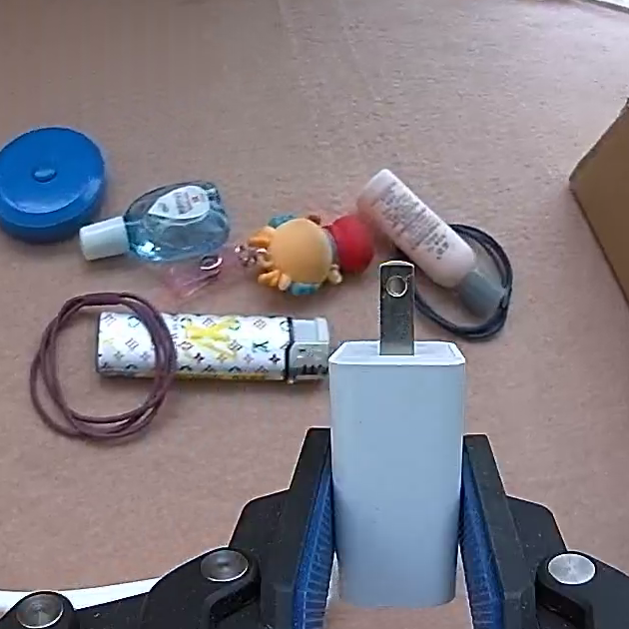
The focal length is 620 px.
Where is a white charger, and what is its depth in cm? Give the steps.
Pixel: (395, 387)
Opposite edges: (331, 434), (462, 434)
Span in pixels = 462 - 331 = 131 px
Physical span ~ 2.2 cm
Depth = focal length * physical span / span in pixels = 620 * 2.2 / 131 = 10.4 cm
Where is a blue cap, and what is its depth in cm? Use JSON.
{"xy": [46, 176], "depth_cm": 20.3}
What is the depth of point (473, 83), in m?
0.331
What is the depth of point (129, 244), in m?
0.207
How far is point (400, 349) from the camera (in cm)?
10.7
